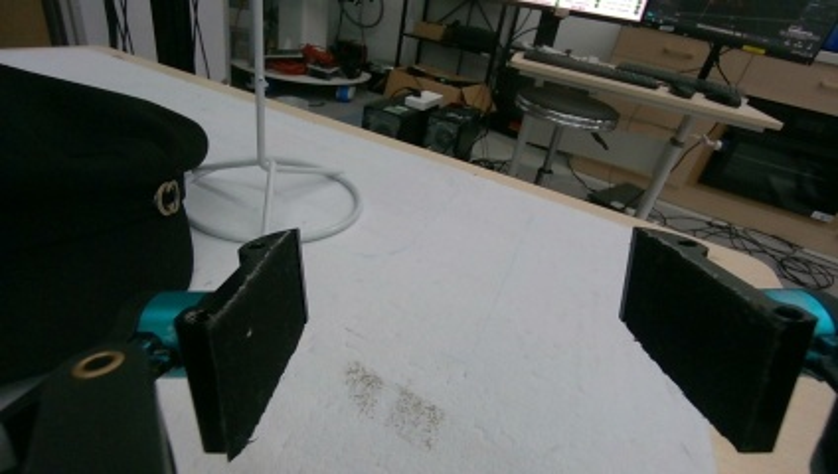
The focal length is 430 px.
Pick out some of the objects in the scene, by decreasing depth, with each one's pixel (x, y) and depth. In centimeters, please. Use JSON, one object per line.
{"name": "cardboard box", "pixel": [437, 32], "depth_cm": 294.8}
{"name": "black electronic device", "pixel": [477, 40], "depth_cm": 289.5}
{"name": "cardboard box", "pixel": [457, 89], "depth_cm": 249.3}
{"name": "wooden drawer cabinet", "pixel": [655, 48], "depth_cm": 210.2}
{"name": "black electronic device", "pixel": [793, 168], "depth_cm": 206.5}
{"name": "wooden drawer cabinet", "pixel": [815, 87], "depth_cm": 188.3}
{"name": "black electronic device", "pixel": [451, 131], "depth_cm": 174.0}
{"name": "black electronic device", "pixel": [388, 117], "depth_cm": 159.2}
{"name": "black keyboard", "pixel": [560, 60], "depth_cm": 140.6}
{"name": "black keyboard", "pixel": [724, 93], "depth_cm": 135.4}
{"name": "round metal stool", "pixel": [564, 107], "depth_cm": 128.3}
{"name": "wooden desk", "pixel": [748, 117], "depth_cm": 123.3}
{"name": "wooden desk", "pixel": [467, 320], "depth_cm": 25.2}
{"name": "black hat", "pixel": [93, 218], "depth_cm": 18.6}

